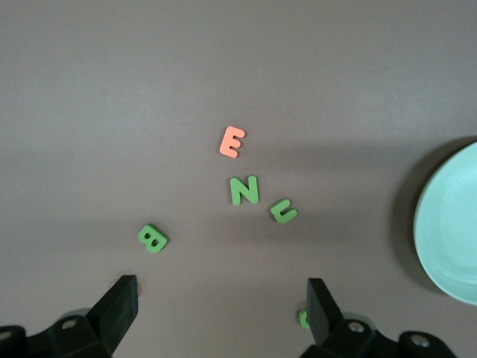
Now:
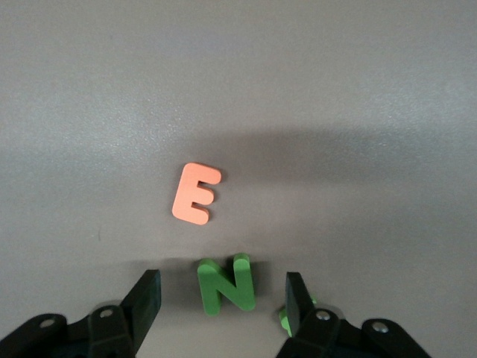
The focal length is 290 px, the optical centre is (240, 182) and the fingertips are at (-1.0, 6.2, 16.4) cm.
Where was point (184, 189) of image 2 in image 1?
[226, 139]
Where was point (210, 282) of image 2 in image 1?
[236, 187]
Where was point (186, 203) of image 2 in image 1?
[227, 146]
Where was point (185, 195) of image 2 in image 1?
[226, 142]
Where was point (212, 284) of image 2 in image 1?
[237, 188]
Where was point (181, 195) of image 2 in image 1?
[224, 142]
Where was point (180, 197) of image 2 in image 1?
[224, 143]
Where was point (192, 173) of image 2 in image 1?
[230, 131]
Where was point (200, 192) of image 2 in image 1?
[233, 141]
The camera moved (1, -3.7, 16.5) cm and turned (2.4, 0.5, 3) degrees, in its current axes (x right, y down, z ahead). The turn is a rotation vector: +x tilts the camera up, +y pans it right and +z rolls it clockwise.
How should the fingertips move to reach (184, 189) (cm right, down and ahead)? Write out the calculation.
Match in image 1: (226, 139)
Lens distortion: small
Without the rotation = (226, 139) rotated by (-2.4, -0.5, -3) degrees = (222, 152)
Parallax in x = 222 - 184 = 38 px
Pixels from centre = 222 - 240 = -18 px
Depth = (focal length × move right - pixels from centre × move ahead) / parallax = (290 × 1 - (-18) × 16.5) / 38 = (290 - (-297)) / 38 = 587 / 38 = 15.4 cm
Right of the camera = (x - centre x) × depth / focal length = (184 - 240) × 15.4 / 290 = -3.0 cm
Down from the camera = (y - centre y) × depth / focal length = (189 - 182) × 15.4 / 290 = 0.4 cm
From the fingertips = (right, down, depth) - fingertips = (-3.0, 0.4, 15.4) - (-1.0, 6.2, 16.4) = (-2.0, -5.8, -1.0) cm
Between the fingers? no
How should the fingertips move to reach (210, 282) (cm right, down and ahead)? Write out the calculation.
Match in image 1: (236, 187)
Lens distortion: small
Without the rotation = (236, 187) rotated by (-2.4, -0.5, -3) degrees = (234, 199)
Parallax in y = 199 - 282 = -83 px
Pixels from centre = 199 - 182 = 17 px
Depth = (focal length × move down - pixels from centre × move ahead) / parallax = (290 × (-3.7) - 17 × 16.5) / (-83) = (-1073 - 280.5) / (-83) = -1353.5 / (-83) = 16.3 cm
Right of the camera = (x - centre x) × depth / focal length = (210 - 240) × 16.3 / 290 = -1.7 cm
Down from the camera = (y - centre y) × depth / focal length = (282 - 182) × 16.3 / 290 = 5.6 cm
From the fingertips = (right, down, depth) - fingertips = (-1.7, 5.6, 16.3) - (-1.0, 6.2, 16.4) = (-0.7, -0.6, -0.1) cm
Between the fingers? yes
